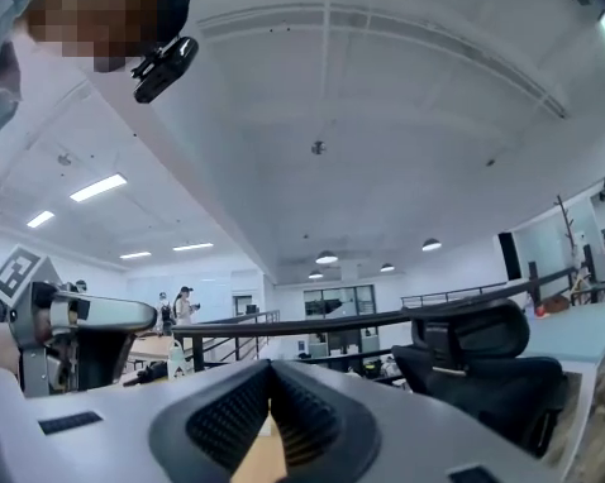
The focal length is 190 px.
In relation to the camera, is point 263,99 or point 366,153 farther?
point 366,153

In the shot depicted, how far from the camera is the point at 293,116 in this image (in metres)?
2.428

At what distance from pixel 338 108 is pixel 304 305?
5.191 metres

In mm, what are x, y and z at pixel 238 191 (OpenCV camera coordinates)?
(-839, -685, 2434)

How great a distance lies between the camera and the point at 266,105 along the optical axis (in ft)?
7.245

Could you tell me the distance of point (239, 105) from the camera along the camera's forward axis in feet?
6.972

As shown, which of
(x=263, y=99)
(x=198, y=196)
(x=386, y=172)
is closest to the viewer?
(x=198, y=196)

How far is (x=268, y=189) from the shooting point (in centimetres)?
372.7

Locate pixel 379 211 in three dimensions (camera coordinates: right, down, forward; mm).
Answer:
(1944, -767, 4786)

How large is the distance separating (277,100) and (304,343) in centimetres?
708.5

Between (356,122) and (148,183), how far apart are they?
3751mm

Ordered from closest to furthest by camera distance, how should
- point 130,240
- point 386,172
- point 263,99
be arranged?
1. point 263,99
2. point 386,172
3. point 130,240

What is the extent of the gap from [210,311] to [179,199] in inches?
122.27

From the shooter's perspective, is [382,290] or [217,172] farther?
[382,290]

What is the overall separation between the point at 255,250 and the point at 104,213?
12.885ft

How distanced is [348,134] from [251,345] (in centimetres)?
375.2

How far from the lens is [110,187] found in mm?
1804

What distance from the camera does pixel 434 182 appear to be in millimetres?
3764

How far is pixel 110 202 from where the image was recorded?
293.9 centimetres

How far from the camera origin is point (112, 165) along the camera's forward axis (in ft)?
7.288

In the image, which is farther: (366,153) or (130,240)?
(130,240)

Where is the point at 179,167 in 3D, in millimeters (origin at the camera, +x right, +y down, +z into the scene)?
(-903, -584, 1218)

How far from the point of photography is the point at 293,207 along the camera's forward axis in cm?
441.8
